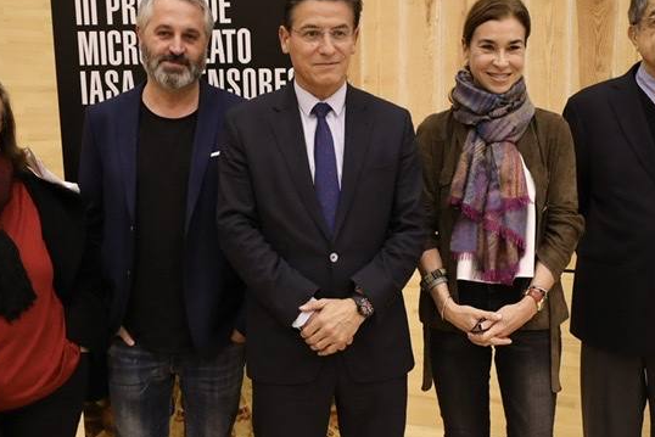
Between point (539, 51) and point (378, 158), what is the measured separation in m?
2.29

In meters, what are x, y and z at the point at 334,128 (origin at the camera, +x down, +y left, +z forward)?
(-0.23, -0.02, 2.65)

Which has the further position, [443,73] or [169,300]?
[443,73]

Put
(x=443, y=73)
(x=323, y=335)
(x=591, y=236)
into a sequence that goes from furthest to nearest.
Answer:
1. (x=443, y=73)
2. (x=591, y=236)
3. (x=323, y=335)

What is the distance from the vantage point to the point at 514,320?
262 centimetres

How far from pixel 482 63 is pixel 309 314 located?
2.67 ft

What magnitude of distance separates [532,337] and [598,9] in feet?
7.38

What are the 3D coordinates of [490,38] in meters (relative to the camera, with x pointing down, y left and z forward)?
(-0.46, -0.43, 2.68)

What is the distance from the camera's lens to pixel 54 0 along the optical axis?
11.2 ft

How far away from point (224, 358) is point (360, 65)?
248cm

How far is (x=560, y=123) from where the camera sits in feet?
9.13

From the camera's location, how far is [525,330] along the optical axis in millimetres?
2702

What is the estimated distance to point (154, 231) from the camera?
288cm

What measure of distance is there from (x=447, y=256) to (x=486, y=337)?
0.28m

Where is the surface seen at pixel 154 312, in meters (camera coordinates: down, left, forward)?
(0.27, 0.49, 2.91)

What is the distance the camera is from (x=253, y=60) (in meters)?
3.44

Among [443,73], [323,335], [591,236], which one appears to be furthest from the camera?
[443,73]

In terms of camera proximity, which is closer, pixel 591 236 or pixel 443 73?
pixel 591 236

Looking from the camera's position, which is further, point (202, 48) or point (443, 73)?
point (443, 73)

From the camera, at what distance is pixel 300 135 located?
2.62 meters

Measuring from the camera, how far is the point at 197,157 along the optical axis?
2865mm

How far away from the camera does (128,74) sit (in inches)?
134

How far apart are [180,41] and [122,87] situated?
63 cm
